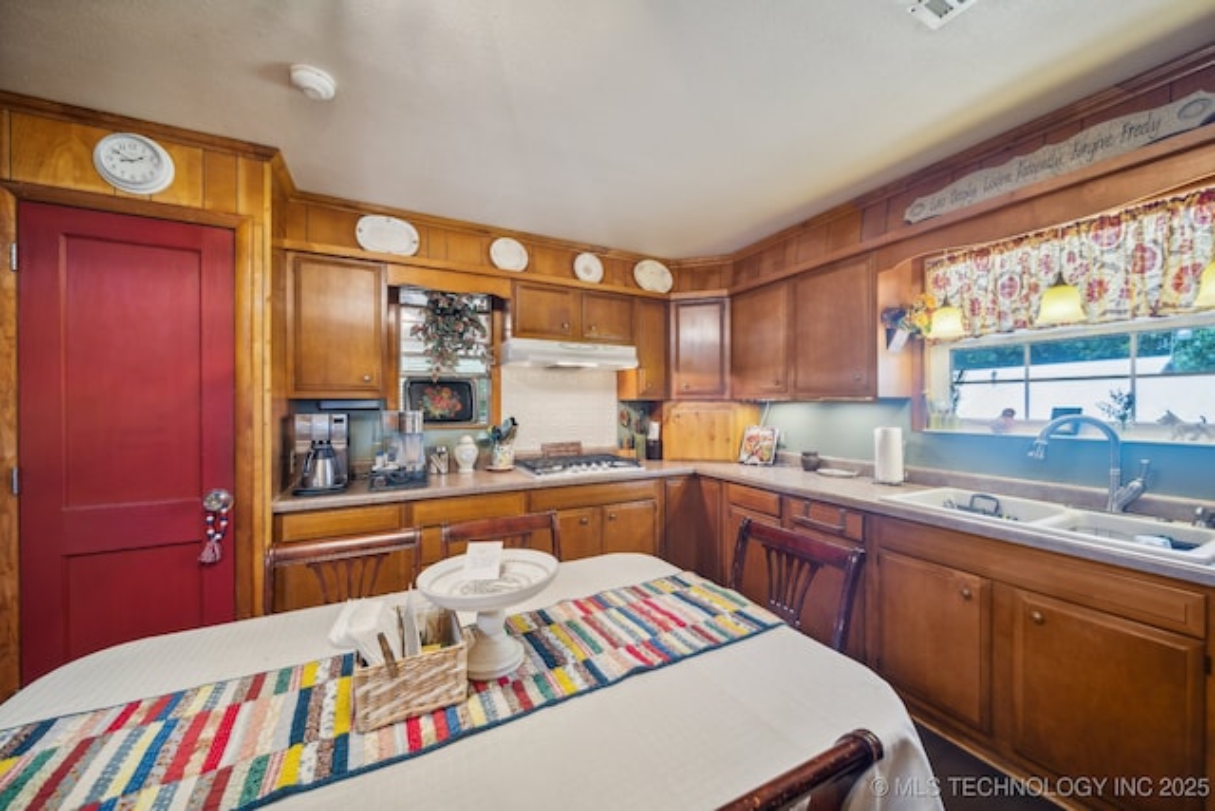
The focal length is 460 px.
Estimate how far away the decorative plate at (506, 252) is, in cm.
292.9
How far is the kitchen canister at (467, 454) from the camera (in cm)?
291.6
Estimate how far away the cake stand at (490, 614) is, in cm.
94.0
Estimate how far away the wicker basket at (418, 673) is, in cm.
80.4
